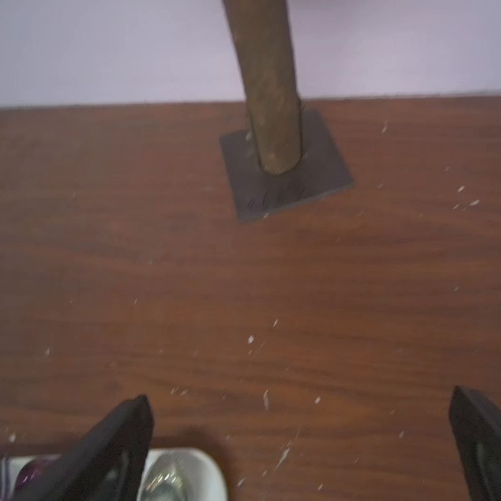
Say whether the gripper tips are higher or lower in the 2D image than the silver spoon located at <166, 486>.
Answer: Higher
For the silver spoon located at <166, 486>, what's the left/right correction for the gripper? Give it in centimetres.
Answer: Left by 9.6 centimetres
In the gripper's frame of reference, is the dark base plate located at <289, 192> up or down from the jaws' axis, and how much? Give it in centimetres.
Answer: Down by 3.8 centimetres
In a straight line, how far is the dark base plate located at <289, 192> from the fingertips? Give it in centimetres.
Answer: About 28.8 centimetres
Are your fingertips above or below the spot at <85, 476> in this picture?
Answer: Above
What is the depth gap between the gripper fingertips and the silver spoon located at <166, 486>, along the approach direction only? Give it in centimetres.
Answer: About 7.6 centimetres
